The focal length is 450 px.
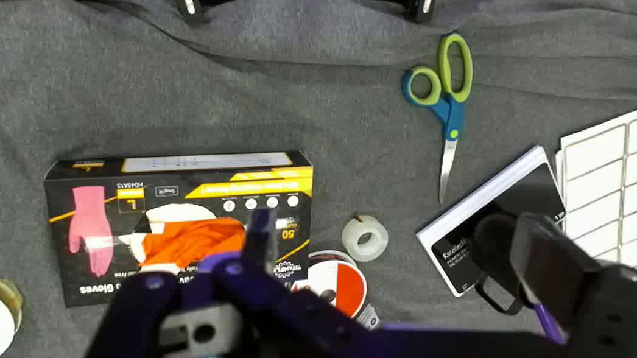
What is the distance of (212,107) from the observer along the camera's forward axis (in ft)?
1.508

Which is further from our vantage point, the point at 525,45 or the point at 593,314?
the point at 525,45

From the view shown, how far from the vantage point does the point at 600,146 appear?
0.626 metres

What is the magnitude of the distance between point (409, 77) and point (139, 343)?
0.462 m

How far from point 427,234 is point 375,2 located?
0.298 m

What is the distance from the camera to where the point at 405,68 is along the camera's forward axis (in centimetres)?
50.4

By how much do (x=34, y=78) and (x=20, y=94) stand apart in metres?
0.020

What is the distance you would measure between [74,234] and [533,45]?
0.537 meters

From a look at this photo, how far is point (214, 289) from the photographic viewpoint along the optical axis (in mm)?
111

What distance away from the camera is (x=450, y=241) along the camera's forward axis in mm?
598

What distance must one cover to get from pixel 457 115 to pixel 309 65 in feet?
0.630

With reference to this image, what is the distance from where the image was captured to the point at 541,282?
0.470 ft

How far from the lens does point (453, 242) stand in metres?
0.599

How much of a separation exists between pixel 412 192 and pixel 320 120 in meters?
0.160

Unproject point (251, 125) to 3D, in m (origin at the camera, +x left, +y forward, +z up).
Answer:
(0.072, 0.478, 0.058)

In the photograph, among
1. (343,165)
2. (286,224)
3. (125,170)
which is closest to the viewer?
(125,170)

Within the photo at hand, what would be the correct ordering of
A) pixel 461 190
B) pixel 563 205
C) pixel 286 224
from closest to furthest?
pixel 286 224 < pixel 461 190 < pixel 563 205

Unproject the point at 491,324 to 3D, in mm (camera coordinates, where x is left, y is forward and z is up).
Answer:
(-269, 696, -227)

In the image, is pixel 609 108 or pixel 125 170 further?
pixel 609 108

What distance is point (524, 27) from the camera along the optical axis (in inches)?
20.54

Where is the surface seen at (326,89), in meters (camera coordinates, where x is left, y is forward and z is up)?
(-0.009, 0.486, 0.098)

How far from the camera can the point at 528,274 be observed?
0.497 ft
